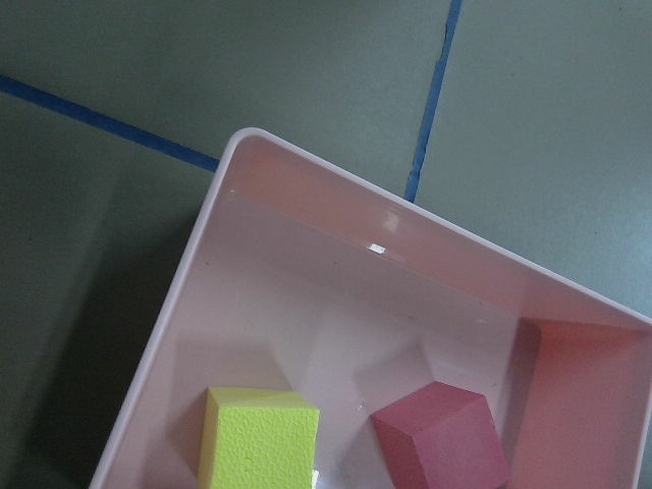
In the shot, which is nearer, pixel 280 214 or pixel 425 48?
pixel 280 214

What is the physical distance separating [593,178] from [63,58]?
0.478 meters

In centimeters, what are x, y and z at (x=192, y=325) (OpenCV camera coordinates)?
(-9.3, 5.4, 33.0)

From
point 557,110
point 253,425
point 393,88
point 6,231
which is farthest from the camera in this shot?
point 557,110

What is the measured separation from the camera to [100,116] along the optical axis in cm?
32.8

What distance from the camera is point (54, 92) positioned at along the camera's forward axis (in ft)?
1.055

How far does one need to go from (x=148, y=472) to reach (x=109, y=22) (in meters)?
0.312

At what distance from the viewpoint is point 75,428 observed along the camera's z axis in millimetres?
300

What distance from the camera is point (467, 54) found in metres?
0.443

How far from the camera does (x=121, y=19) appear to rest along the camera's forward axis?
34.2cm

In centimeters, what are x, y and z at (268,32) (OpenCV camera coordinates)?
(-4.6, -17.3, 38.0)

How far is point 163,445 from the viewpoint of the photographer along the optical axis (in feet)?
1.032

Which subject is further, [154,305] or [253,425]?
[154,305]

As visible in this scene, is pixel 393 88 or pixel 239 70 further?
pixel 393 88

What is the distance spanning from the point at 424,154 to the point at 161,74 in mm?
222

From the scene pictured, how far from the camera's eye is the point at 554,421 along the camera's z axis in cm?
40.1

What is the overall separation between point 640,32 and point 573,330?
365mm

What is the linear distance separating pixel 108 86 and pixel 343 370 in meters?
0.268

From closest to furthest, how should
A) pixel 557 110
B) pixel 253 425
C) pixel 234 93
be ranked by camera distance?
1. pixel 253 425
2. pixel 234 93
3. pixel 557 110

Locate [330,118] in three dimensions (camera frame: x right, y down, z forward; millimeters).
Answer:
(3, -105, 389)

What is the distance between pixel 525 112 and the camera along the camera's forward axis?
458 millimetres

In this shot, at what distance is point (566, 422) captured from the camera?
0.394 m

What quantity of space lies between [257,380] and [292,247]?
0.332 feet
